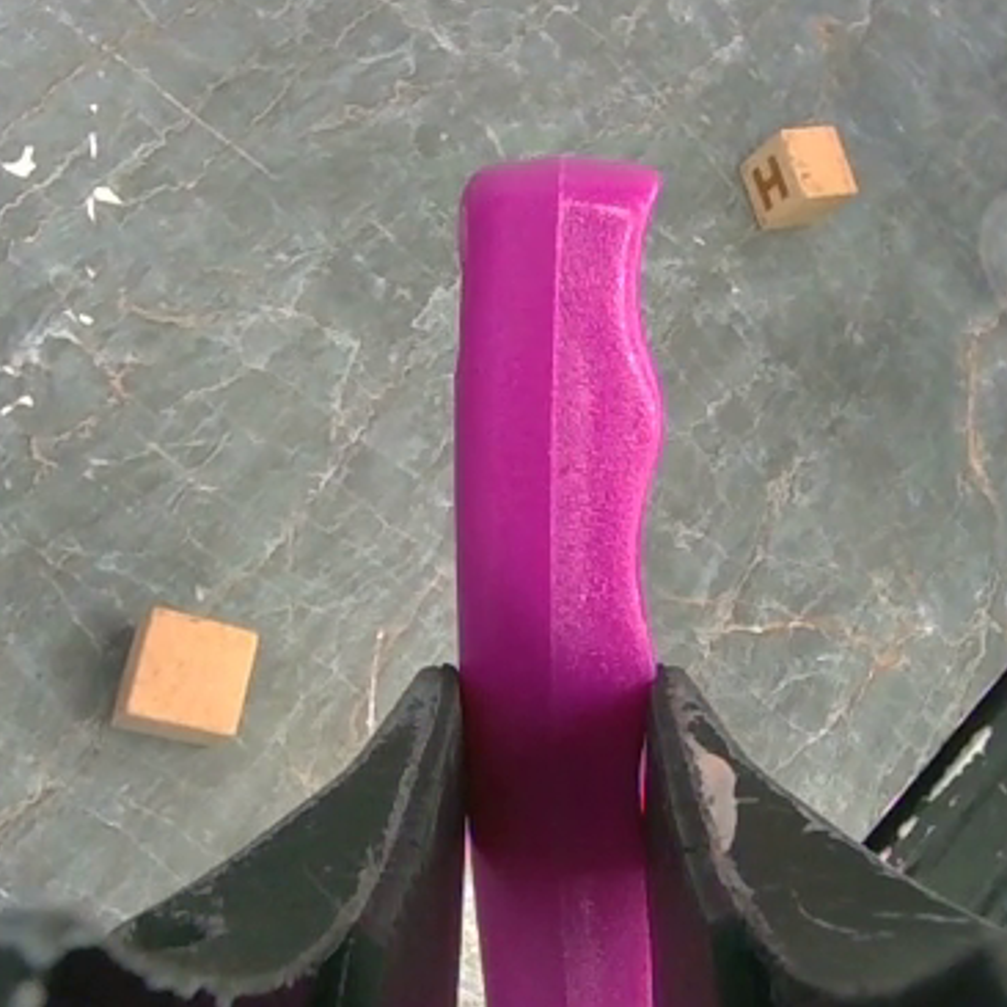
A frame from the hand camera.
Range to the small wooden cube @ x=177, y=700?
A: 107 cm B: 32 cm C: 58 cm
B

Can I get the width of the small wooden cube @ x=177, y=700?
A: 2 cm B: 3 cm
B

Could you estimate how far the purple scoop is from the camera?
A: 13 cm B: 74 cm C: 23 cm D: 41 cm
A

